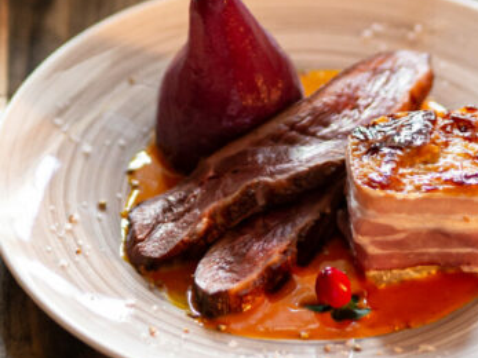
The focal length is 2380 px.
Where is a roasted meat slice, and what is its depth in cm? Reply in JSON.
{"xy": [276, 157], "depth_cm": 90.4}
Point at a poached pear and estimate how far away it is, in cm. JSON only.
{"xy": [219, 70], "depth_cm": 91.8}
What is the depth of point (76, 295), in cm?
86.8
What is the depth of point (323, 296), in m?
0.869
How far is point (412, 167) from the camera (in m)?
0.865
